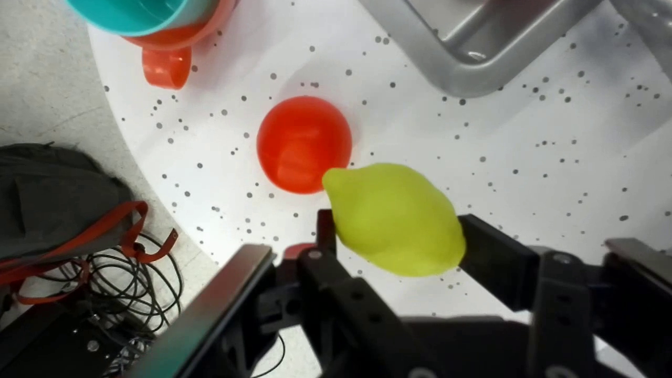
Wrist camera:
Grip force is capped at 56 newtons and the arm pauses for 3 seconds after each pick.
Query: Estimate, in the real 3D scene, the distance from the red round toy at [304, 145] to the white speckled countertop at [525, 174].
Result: Around 0.122 metres, point to point.
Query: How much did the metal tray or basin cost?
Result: The photo can't show its price.
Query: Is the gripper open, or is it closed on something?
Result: It is closed on an object, holding it between its fingers.
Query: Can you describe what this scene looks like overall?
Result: A dark gripper is holding a yellow-green, lemon-shaped object above a white surface with dark speckles. A round red object, a metal tray or basin, and teal and orange cups are on the surface. A dark bag with red straps and a tangle of black cables lie off to the left.
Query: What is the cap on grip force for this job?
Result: The grip force is capped at 56 newtons.
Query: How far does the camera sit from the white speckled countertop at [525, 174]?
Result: I'd say 0.208 metres.
